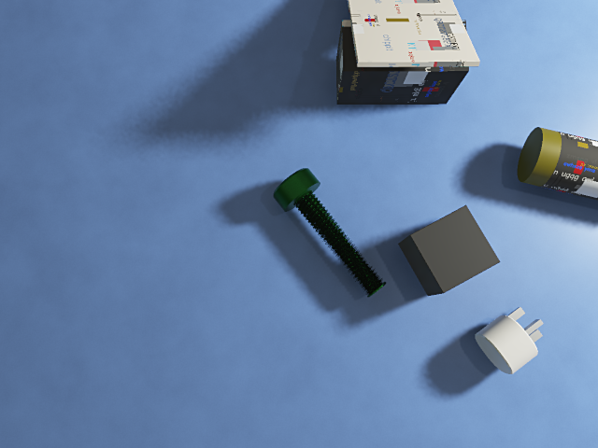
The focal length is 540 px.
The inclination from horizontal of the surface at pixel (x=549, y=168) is 39°.
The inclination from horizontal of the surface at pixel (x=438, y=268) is 0°.
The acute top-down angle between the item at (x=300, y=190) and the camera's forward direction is 39°.
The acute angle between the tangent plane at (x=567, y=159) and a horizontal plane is 13°.
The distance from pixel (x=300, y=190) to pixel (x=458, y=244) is 128 mm.
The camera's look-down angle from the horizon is 80°.
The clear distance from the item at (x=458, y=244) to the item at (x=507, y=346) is 40 mm.
